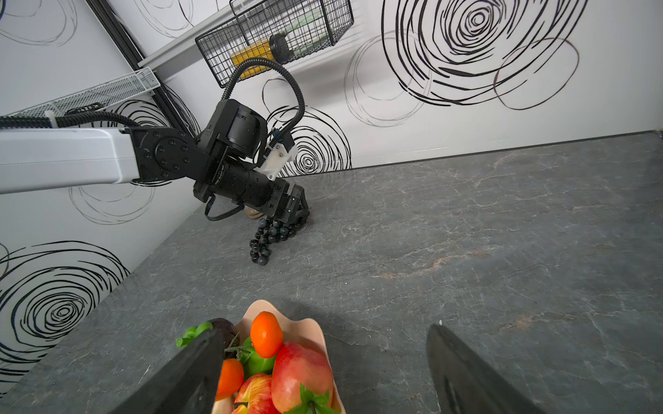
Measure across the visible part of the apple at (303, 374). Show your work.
Physical span ≈ 5.6 cm
Edge pixels: (272, 379), (331, 370)
Span in pixels = √((331 - 272)² + (379 - 370)²) = 60 px
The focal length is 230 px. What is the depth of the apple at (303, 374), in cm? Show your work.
Distance = focal length · physical span / span in pixels = 230 · 5.6 / 60 = 21.5 cm
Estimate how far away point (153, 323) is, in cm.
46.3
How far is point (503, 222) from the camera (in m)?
0.370
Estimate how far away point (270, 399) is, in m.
0.226
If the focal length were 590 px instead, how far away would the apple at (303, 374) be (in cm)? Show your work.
Distance = focal length · physical span / span in pixels = 590 · 5.6 / 60 = 55.1 cm
